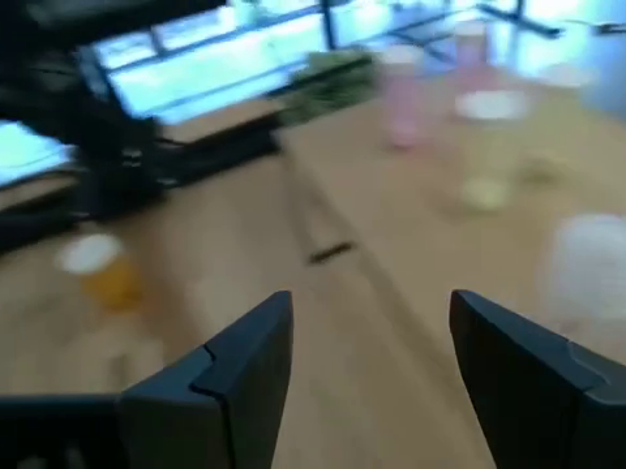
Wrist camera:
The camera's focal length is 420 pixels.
If the white cap at <88, 254> and the pink bottle at <401, 57> were both pushed leftward across the camera's view, which of the white cap at <88, 254> or the pink bottle at <401, 57> would be in the lead?
the white cap
Say the white cap at <88, 254> is blown rightward. Does it drift toward the middle or the edge of the image?
the middle
Subtracting the camera distance of the pink bottle at <401, 57> from that of the white cap at <88, 254>, is the result negative or positive?
positive
Working up from the photo's lower edge, would the white cap at <88, 254> be met later than the pink bottle at <401, 57>?
no
